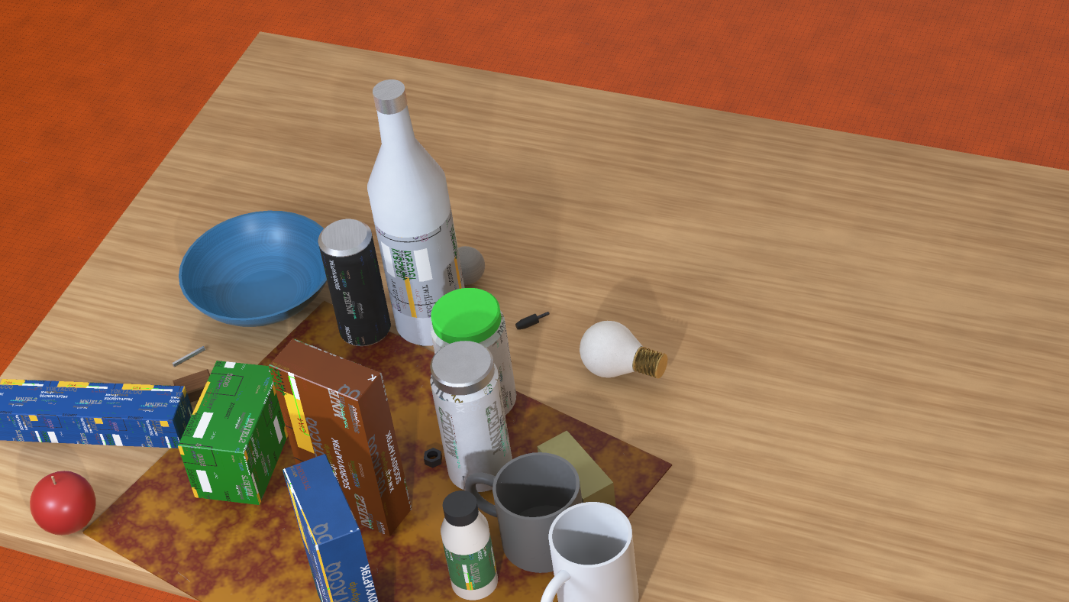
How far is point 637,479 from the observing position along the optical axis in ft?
6.37

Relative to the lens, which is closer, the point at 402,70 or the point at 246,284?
the point at 246,284

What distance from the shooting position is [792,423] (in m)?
1.97

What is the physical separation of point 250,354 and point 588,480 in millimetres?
415

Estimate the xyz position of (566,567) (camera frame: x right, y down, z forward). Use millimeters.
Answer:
(27, 227, 1770)

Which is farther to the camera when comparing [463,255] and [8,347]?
[8,347]

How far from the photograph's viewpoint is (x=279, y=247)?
7.203 feet

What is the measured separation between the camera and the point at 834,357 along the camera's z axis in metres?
2.03

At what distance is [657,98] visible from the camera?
3.68m

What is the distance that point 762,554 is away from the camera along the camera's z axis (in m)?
1.87

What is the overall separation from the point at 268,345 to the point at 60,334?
226 millimetres

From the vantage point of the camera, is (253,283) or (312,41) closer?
(253,283)

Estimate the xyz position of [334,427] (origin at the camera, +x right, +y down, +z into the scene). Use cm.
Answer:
(-17.7, 11.2, 184.1)

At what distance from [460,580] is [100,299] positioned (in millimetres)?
582

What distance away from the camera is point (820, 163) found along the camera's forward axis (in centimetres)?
223.1

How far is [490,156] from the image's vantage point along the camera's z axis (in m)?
2.29

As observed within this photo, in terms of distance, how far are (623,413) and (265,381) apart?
0.34 meters
